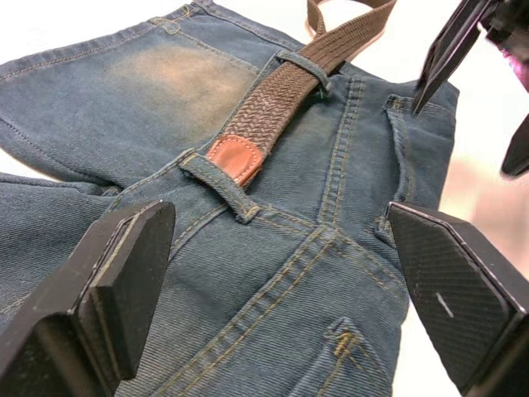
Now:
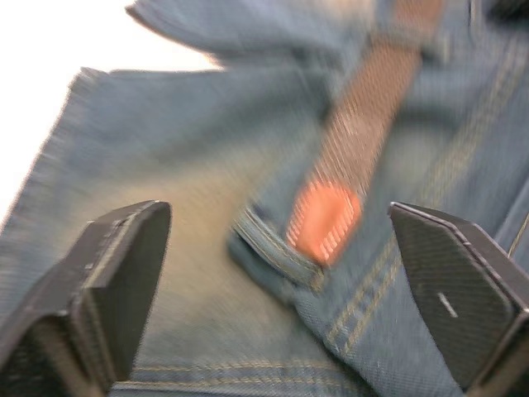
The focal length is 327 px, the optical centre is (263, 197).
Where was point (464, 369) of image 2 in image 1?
on the gripper
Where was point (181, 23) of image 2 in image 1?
out of view
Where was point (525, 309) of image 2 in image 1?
on the gripper
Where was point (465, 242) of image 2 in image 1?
on the gripper
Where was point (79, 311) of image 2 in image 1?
on the gripper
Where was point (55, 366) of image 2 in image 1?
on the gripper
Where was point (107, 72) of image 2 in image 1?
out of view
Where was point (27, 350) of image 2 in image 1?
on the gripper
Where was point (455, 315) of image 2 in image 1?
on the gripper
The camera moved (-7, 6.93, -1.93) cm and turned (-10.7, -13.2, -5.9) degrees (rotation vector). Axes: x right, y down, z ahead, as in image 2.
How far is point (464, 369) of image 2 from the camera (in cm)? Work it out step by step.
Same point in image 1: it moves with the camera, so can't triangulate
Depth by eye ≈ 5.8 cm
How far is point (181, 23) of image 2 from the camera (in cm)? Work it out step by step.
Same point in image 1: out of view, so can't triangulate
Depth by eye ≈ 29.7 cm
